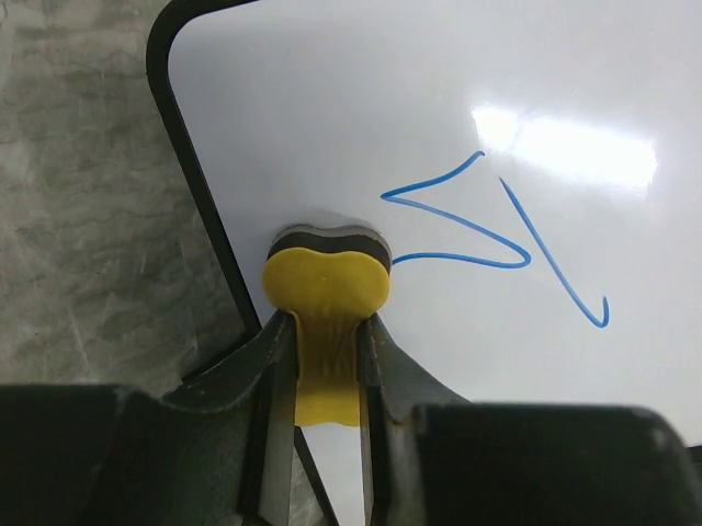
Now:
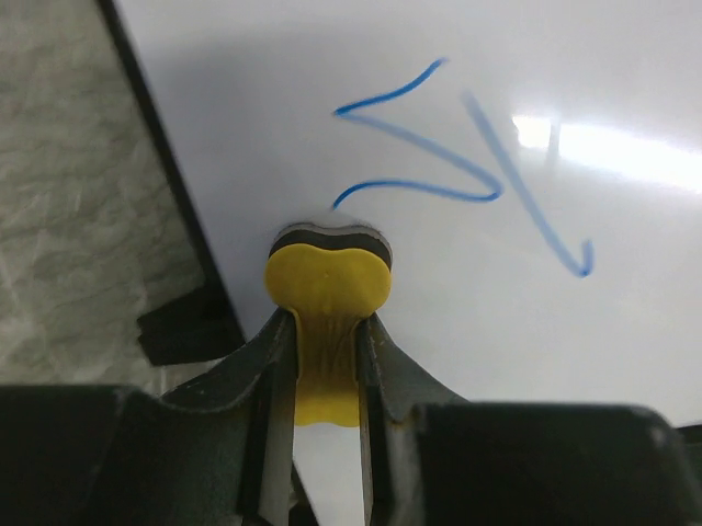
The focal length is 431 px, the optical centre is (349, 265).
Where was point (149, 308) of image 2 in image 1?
[199, 358]
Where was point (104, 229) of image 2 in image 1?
[164, 288]
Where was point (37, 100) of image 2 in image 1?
[113, 174]
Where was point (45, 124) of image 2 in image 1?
[118, 195]
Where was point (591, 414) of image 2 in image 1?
on the gripper
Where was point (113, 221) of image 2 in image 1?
[172, 280]
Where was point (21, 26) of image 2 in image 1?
[104, 109]
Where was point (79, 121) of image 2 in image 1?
[148, 190]
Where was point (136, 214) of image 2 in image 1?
[193, 271]
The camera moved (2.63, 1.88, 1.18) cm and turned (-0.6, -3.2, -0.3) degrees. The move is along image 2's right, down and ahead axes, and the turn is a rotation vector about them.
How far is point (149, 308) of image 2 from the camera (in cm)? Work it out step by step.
Match in image 1: (199, 358)
Lens distortion: small
With the camera's turn undone = (199, 358) rotated by (0.6, 3.2, 0.3) degrees = (225, 351)
Disparity in x = 225 − 149 = 76 px
Pixels from centre = 225 − 349 = -124 px
Depth = (focal length × move right − pixels from centre × move ahead) / disparity = (431 × 2.63 − (-124) × 1.18) / 76 = (1133.53 − (-146.32)) / 76 = 1279.85 / 76 = 16.8 cm
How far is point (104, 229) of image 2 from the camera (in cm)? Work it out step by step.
Match in image 1: (164, 288)
Lens distortion: small
With the camera's turn undone = (164, 288) rotated by (0.6, 3.2, 0.3) degrees = (192, 282)
Disparity in x = 192 − 104 = 88 px
Pixels from centre = 192 − 349 = -157 px
Depth = (focal length × move right − pixels from centre × move ahead) / disparity = (431 × 2.63 − (-157) × 1.18) / 88 = (1133.53 − (-185.26)) / 88 = 1318.79 / 88 = 15.0 cm
